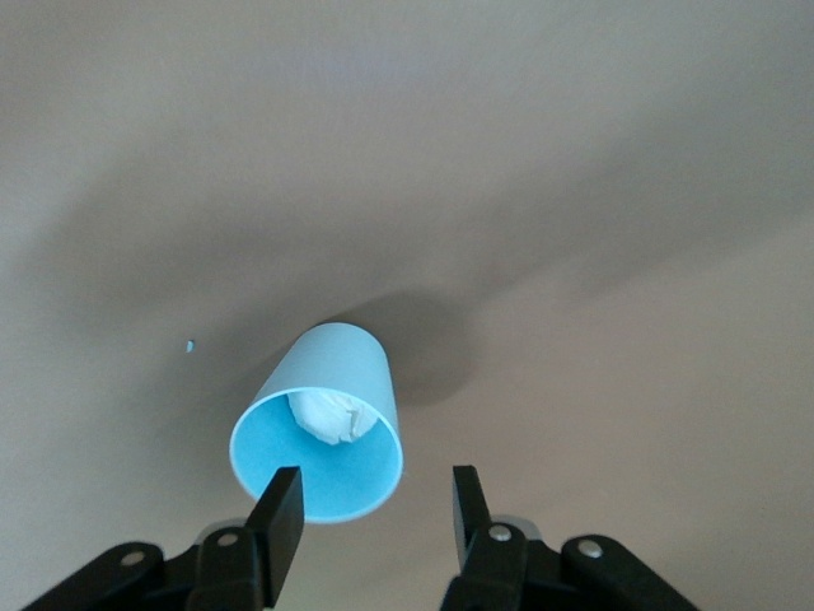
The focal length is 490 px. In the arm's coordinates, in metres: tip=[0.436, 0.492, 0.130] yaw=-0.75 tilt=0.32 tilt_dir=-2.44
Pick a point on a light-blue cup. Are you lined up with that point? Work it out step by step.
Light-blue cup: at (349, 477)
Where the gripper would land: (385, 415)
Gap right in the image ≈ -0.021 m
Gap up in the image ≈ -0.054 m
Image right, in the arm's axes = (cos(yaw), sin(yaw)) = (cos(-0.75), sin(-0.75)) = (0.732, -0.682)
Image up, in the arm's axes = (-sin(yaw), cos(yaw)) = (0.682, 0.732)
Move = gap right × image right + gap up × image up = -0.021 × (0.732, -0.682) + (-0.054) × (0.682, 0.732) = (-0.052, -0.025) m
Target = tip + move = (0.436, 0.492) + (-0.052, -0.025) = (0.384, 0.467) m
Distance to move = √((-0.052)² + (-0.025)²) = 0.058 m
Lined up (within 0.02 m)? 0.058 ≥ 0.02, so no
